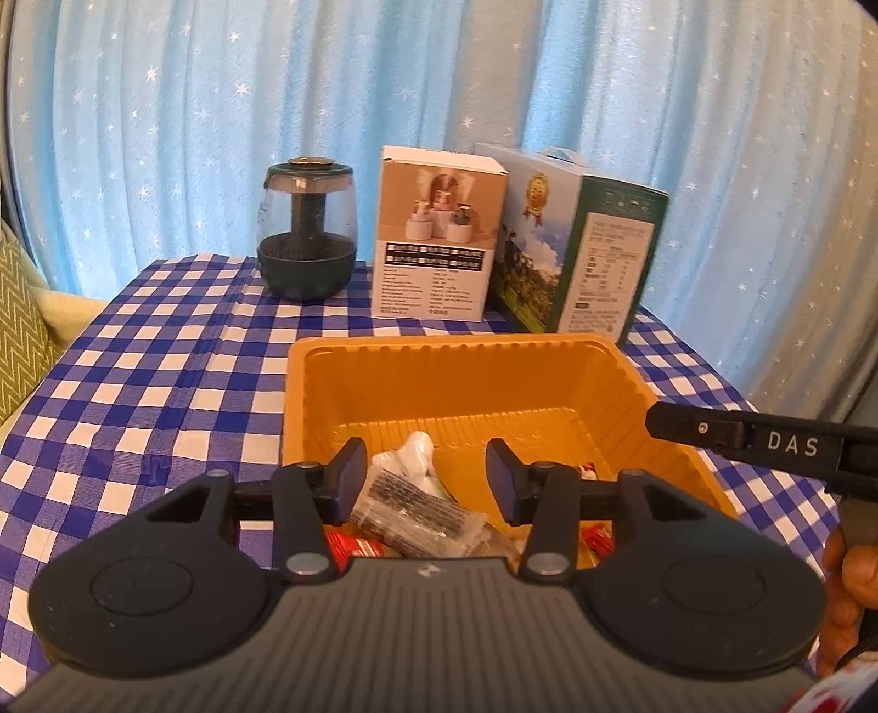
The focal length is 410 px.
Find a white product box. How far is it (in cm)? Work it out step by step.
Position in the image: (437, 242)
Opposite edges: (376, 230), (495, 240)
Size in the image = √((495 - 376)² + (240 - 230)²) = 119 px
Real size ≈ 13.2 cm
Depth = focal length × real size / size in the image = 410 × 13.2 / 119 = 45.5 cm
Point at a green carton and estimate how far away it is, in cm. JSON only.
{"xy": [582, 247], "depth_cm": 37.6}
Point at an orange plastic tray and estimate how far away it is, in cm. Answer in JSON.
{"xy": [456, 344], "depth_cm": 31.2}
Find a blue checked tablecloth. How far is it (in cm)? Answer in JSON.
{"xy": [138, 384], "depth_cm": 31.2}
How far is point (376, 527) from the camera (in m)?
0.22
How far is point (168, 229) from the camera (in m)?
0.76
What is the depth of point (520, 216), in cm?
44.9
